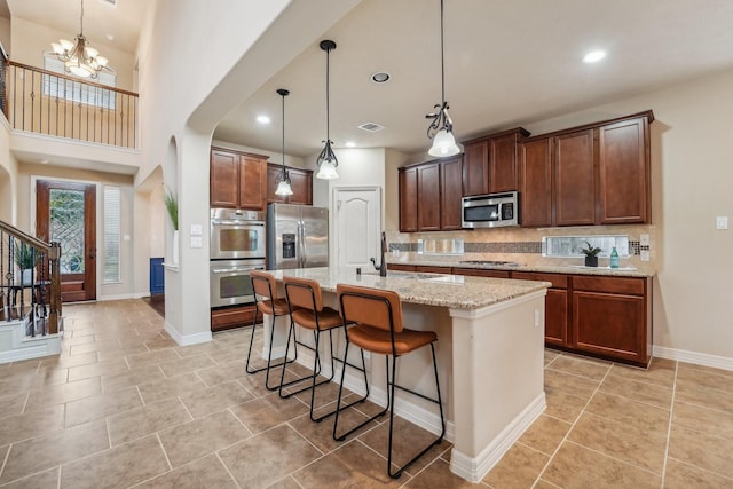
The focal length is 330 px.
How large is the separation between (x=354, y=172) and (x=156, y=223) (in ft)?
16.1

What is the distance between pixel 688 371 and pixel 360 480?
324 centimetres

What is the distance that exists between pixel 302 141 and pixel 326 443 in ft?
14.4

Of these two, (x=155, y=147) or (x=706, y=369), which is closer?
(x=706, y=369)

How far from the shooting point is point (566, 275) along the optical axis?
3.42 metres

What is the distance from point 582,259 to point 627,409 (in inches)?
79.4

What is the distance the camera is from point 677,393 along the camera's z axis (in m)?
2.55

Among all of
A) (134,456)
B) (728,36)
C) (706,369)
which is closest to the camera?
(134,456)

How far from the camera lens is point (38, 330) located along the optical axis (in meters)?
3.58

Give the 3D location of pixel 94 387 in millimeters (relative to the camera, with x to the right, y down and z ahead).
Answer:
(-2211, 1163, 2686)

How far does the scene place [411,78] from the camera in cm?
318

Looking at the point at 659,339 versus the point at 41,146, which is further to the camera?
the point at 41,146

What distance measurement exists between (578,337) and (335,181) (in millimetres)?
3928

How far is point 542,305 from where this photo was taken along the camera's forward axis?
2328 millimetres

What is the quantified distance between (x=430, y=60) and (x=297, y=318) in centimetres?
243

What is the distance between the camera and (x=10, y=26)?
606cm

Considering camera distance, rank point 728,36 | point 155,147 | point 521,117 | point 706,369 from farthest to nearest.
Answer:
point 155,147 → point 521,117 → point 706,369 → point 728,36

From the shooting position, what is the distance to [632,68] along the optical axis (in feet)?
9.67

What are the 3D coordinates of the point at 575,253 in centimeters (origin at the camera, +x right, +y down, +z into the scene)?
(251, 11, 396)

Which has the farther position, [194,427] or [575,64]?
[575,64]

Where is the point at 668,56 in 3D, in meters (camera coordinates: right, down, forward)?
(2.52, -1.57, 2.76)

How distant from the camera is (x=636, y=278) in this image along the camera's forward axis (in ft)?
9.89

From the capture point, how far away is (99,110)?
668 centimetres
